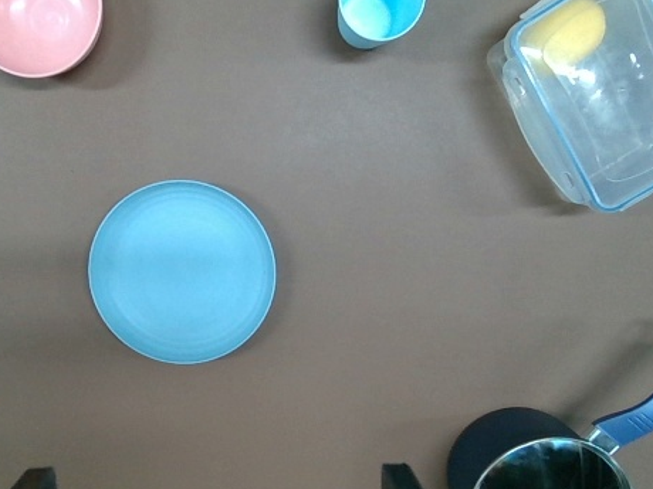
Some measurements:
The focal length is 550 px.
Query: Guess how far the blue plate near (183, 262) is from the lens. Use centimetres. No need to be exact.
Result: 60 centimetres.
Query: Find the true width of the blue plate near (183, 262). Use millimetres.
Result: 200 millimetres
